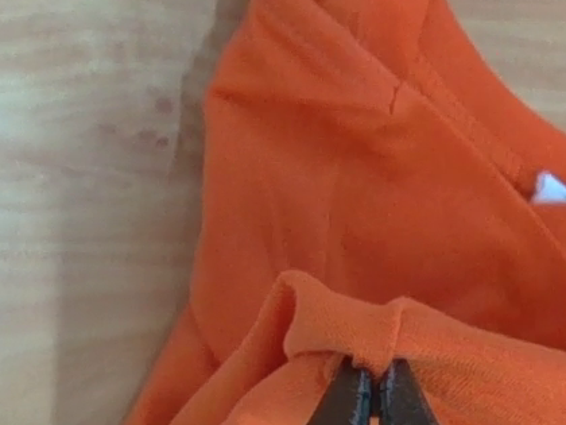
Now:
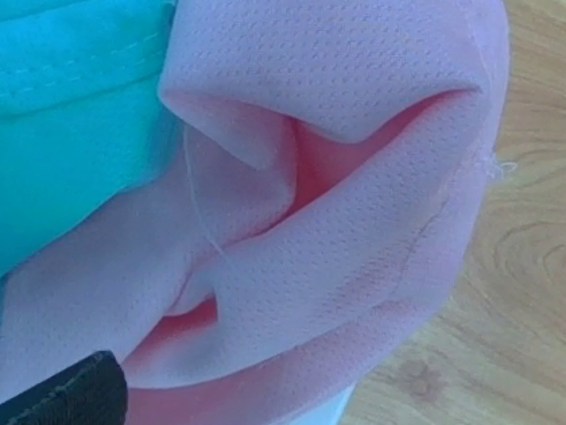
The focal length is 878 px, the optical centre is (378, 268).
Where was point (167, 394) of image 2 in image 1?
out of view
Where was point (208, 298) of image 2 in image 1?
out of view
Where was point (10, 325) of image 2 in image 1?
out of view
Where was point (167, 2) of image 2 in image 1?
out of view
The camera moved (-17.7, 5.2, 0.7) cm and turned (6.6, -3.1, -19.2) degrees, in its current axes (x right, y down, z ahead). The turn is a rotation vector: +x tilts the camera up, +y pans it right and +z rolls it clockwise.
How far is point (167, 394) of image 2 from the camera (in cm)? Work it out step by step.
In image 1: out of view, so can't triangulate
Depth: about 17.9 cm
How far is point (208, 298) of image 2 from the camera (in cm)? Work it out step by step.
In image 1: out of view, so can't triangulate
Depth: about 16.1 cm
